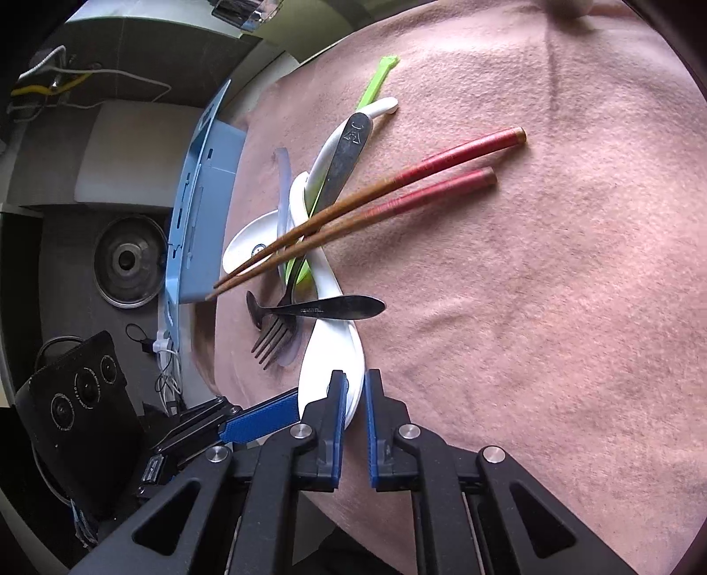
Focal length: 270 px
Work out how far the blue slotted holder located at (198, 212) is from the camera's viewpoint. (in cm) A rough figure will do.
About 28 cm

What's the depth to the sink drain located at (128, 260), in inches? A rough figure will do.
About 24 in

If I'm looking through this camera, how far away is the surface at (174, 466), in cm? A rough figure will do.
About 12 cm

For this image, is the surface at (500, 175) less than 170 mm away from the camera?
Yep

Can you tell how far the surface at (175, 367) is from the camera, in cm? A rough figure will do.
About 70 cm

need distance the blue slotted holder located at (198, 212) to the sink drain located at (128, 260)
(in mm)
About 610 mm

